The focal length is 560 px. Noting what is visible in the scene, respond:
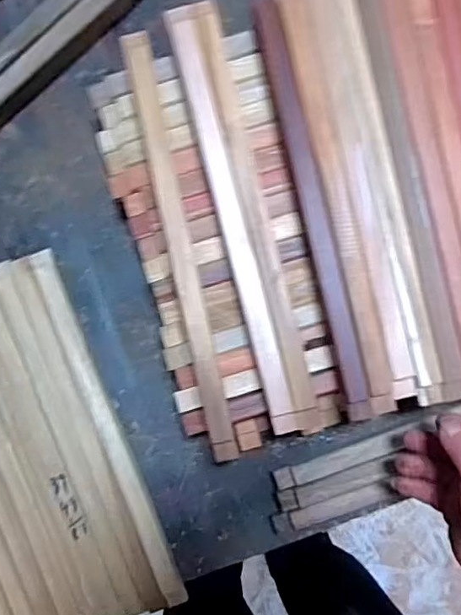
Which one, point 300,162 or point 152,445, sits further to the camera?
point 152,445

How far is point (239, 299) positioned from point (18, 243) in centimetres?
24.7

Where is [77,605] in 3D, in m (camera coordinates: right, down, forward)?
(-0.146, 0.285, 0.492)

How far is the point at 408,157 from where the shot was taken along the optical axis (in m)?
0.482

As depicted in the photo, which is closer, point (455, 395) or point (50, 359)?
point (455, 395)

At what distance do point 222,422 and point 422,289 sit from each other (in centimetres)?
19.9

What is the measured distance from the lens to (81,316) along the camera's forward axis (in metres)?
0.555

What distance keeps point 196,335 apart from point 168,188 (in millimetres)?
122

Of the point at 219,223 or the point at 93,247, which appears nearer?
the point at 219,223

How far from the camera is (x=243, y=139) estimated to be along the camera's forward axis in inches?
19.13

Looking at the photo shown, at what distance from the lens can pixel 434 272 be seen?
18.56 inches

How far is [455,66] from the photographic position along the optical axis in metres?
0.492

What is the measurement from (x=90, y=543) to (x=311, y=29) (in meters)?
0.487

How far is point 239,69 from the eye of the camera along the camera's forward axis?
20.24 inches

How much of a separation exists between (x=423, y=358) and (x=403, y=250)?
0.297ft

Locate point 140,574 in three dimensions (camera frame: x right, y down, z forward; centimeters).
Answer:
(-8.6, 25.5, 49.4)

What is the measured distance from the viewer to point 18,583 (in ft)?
1.611

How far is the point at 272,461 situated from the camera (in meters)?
0.537

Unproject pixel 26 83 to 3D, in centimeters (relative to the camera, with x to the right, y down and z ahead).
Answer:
(-19.6, -20.9, 57.1)

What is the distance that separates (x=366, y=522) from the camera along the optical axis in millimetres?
1239

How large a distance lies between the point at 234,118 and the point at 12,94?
23.4 centimetres
